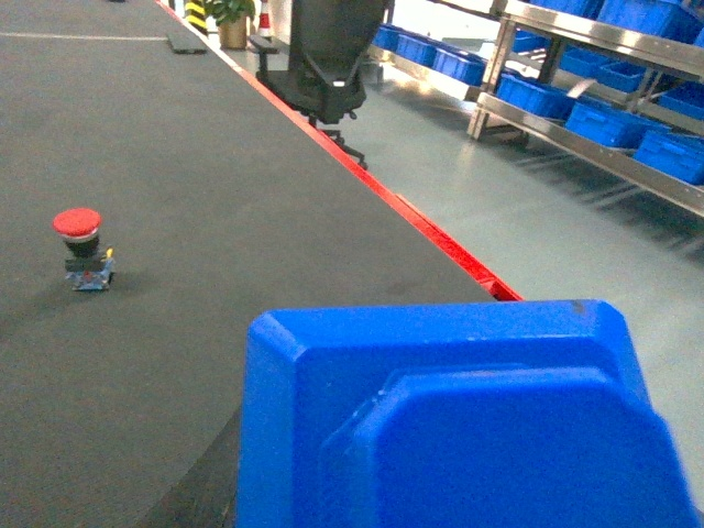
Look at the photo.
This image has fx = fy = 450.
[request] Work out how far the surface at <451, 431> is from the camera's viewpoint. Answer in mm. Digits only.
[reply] 48
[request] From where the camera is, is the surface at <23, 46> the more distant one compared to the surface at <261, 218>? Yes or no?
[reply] Yes
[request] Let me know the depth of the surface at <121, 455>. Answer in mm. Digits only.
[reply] 323
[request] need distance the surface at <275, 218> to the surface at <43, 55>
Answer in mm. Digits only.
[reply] 828
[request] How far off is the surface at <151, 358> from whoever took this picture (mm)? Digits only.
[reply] 393
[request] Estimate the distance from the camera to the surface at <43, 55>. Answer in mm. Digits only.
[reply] 999
